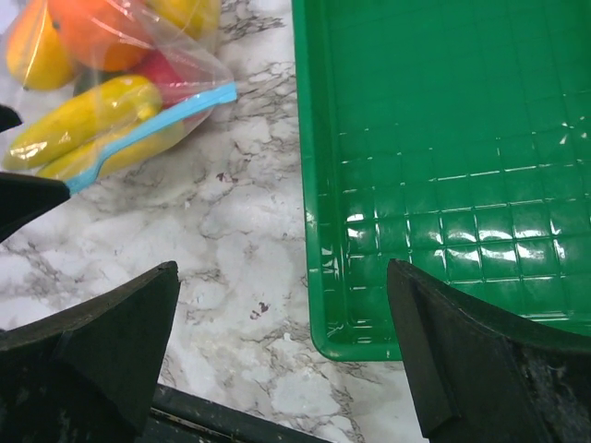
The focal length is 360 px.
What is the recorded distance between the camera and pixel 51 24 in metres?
0.292

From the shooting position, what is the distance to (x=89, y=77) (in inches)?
12.09

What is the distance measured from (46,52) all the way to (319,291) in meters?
0.295

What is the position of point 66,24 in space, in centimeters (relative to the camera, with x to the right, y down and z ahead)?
(-17.2, -14.8, 26.5)

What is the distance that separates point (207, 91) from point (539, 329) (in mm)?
227

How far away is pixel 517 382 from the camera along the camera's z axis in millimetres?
62

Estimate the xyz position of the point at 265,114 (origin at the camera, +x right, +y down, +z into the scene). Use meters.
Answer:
(-0.033, -0.109, 0.360)

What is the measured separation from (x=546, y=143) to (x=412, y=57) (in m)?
0.133

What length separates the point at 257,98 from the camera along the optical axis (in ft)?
1.203

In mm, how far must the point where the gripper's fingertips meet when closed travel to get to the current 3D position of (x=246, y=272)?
195

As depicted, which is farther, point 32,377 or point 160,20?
point 160,20

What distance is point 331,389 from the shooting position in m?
0.297

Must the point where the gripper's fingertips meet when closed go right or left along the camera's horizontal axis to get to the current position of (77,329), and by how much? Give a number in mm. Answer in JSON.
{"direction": "left", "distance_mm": 45}

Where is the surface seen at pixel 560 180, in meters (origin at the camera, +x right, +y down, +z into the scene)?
(0.198, -0.033, 0.271)

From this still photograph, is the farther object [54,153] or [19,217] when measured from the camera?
[54,153]

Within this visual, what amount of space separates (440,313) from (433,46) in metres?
0.299

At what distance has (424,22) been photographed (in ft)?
1.066

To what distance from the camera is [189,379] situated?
1.104 ft

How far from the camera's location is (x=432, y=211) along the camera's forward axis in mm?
294

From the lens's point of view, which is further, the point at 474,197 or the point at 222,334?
the point at 222,334

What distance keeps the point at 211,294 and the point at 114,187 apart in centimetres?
17.4

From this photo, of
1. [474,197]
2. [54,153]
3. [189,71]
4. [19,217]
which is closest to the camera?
[19,217]

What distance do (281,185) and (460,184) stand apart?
0.156 m

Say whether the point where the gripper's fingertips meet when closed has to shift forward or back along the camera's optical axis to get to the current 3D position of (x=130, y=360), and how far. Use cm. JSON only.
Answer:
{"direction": "back", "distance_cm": 4.3}

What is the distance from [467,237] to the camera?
283 millimetres

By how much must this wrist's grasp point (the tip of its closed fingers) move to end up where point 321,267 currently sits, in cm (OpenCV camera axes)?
(2.2, 1.1, 10.6)

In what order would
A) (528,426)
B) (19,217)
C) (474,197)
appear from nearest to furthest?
(528,426), (19,217), (474,197)
